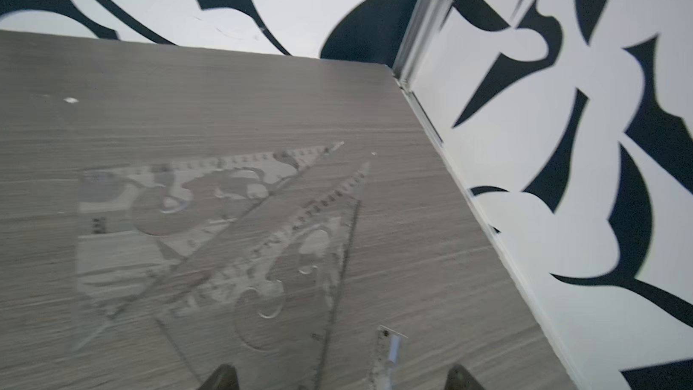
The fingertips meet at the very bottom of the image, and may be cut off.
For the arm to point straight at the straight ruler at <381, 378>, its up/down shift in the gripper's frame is 106 millimeters down.
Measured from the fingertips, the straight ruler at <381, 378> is 132 millimeters away.
